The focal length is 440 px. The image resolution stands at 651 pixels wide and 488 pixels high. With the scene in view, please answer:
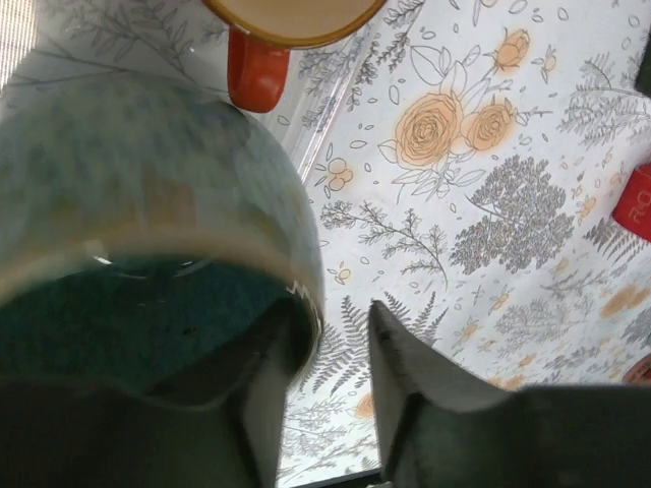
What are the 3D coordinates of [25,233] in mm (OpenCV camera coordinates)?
(-59, -2, 87)

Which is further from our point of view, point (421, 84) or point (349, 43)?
point (421, 84)

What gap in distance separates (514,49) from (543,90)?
3.8 centimetres

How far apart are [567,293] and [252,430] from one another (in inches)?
15.54

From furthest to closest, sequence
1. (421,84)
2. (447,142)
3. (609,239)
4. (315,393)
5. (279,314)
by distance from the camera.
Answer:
(609,239)
(315,393)
(447,142)
(421,84)
(279,314)

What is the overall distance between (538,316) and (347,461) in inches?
8.83

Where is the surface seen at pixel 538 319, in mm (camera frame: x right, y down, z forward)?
(199, 71, 400)

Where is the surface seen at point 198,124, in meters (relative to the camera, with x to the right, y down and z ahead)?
(-0.033, -0.031, 0.114)

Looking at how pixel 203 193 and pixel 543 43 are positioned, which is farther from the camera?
pixel 543 43

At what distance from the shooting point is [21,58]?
141mm

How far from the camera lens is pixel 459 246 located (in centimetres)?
28.7

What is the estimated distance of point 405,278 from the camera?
0.28 meters

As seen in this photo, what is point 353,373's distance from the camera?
1.064 ft

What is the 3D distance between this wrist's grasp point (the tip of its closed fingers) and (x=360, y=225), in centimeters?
9.8

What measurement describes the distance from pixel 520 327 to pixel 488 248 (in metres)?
0.13

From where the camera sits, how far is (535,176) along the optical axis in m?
0.28

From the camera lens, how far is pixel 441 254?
0.934 feet

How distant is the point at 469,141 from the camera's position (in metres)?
0.24

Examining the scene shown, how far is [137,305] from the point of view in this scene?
165mm

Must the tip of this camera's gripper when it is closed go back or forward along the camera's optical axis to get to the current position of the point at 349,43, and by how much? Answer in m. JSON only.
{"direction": "forward", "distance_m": 0.031}

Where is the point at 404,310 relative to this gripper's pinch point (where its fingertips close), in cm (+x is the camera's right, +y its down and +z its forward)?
(5.4, 2.6, 15.5)

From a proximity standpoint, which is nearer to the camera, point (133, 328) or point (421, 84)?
point (133, 328)

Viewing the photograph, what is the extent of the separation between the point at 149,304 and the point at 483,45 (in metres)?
0.19

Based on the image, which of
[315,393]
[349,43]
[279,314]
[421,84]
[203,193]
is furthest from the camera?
[315,393]

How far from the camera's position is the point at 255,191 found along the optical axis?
0.11m

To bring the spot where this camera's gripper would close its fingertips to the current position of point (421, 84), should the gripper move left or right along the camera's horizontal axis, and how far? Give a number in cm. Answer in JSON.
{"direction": "right", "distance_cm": 4.4}

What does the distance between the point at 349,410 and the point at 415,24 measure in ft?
0.94
